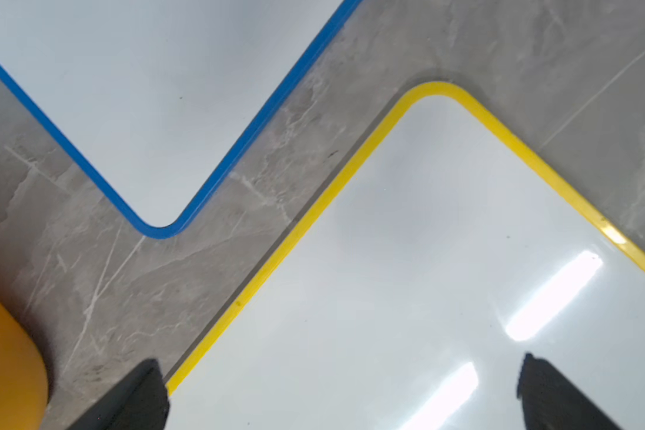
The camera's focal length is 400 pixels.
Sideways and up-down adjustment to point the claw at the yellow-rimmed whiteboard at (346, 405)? 0.1 cm to the left and 10.6 cm down
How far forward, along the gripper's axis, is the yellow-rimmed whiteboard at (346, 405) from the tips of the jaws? around 6.4 cm
